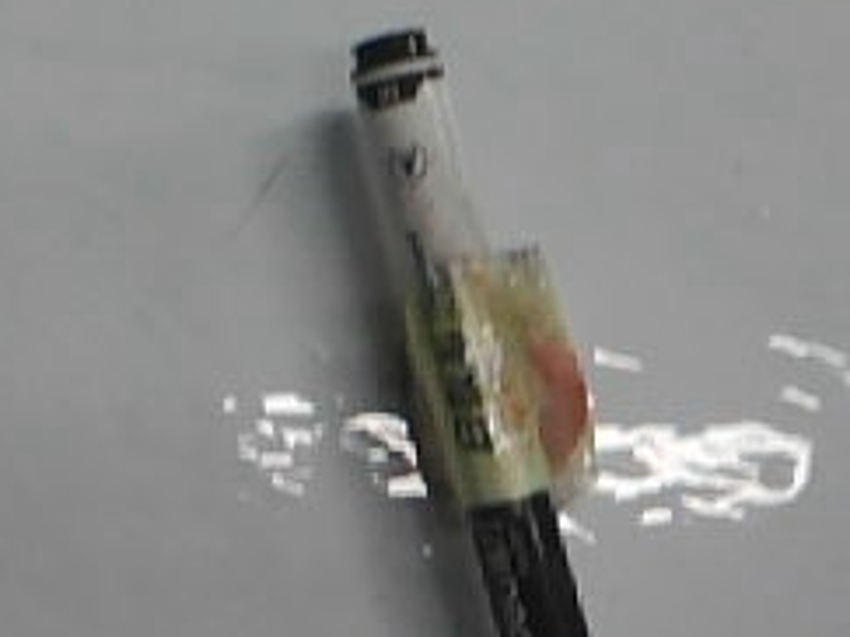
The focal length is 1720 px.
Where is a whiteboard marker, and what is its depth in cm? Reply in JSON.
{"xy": [491, 439], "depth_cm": 27.9}
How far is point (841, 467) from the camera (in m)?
0.309
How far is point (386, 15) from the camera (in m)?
0.306
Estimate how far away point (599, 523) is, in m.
0.305
